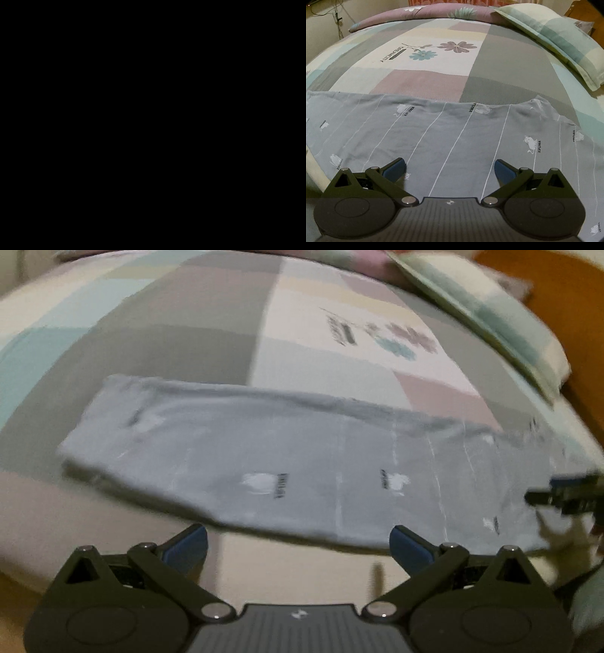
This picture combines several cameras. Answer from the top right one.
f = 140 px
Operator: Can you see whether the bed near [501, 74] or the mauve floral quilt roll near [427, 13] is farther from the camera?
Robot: mauve floral quilt roll
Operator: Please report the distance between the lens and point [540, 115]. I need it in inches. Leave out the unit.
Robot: 7.2
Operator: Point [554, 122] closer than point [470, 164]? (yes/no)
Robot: no
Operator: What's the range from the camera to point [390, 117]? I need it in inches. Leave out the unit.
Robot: 7.2
